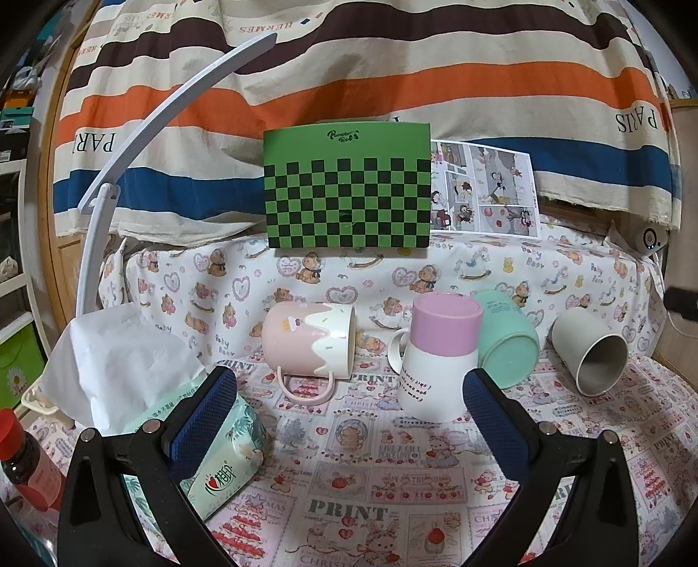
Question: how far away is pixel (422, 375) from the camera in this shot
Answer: around 218 millimetres

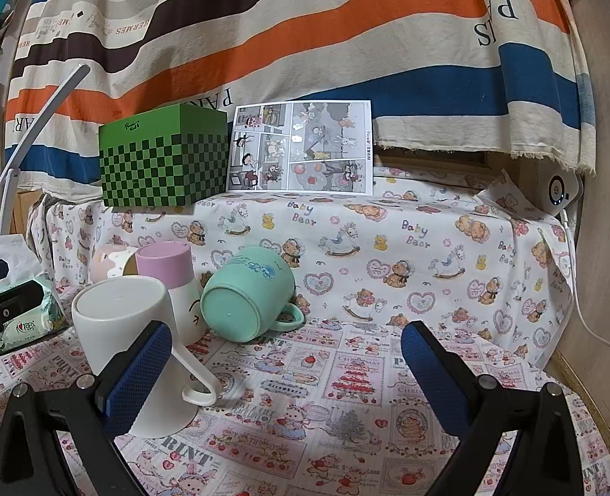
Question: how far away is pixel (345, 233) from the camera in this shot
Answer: around 311 millimetres

